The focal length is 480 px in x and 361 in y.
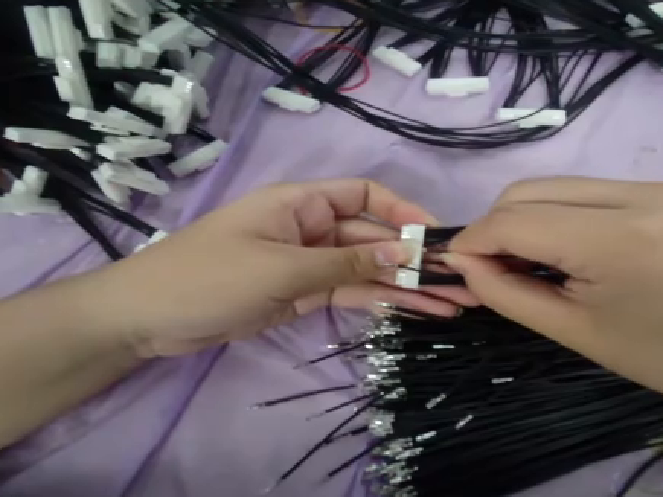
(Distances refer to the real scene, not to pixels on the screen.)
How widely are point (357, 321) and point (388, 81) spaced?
0.172 meters

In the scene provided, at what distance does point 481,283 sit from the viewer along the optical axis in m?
0.159

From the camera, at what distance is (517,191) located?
14.4cm

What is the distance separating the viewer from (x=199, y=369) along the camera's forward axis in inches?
7.91

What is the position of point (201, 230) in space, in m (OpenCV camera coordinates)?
(-0.043, -0.009, 0.167)

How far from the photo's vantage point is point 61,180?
0.828 feet

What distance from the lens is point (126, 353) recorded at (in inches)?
6.86

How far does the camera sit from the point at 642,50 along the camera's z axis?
233 millimetres

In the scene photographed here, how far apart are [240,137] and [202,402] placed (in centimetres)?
16.2

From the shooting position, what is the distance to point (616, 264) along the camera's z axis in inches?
4.35

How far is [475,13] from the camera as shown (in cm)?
26.7

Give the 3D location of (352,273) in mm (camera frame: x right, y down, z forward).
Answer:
(8, 12, 171)

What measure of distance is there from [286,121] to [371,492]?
0.717ft

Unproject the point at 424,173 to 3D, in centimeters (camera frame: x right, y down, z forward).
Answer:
(4.3, -4.6, 21.6)

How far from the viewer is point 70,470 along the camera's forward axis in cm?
19.0
